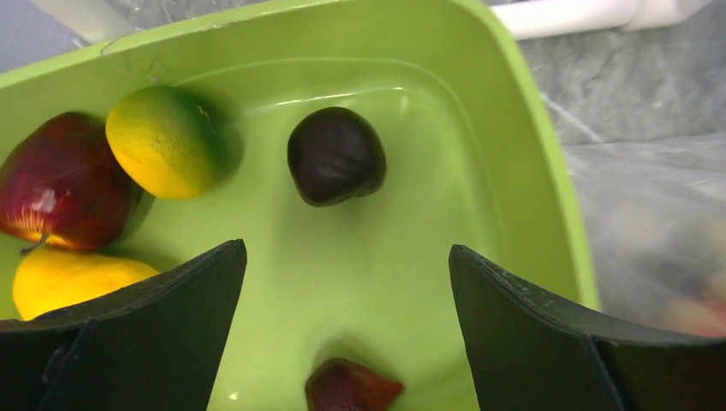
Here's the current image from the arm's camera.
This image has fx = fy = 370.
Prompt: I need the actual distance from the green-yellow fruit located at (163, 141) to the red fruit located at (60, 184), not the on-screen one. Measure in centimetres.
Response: 6.9 cm

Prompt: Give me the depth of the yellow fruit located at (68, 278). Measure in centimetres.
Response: 22.9 cm

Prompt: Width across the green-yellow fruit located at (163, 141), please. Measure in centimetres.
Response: 5.8 cm

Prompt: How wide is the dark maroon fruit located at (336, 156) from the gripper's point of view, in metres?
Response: 0.059 m

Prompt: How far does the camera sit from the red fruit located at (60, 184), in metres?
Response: 0.217 m

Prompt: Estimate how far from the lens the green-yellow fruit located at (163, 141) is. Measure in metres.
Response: 0.212 m

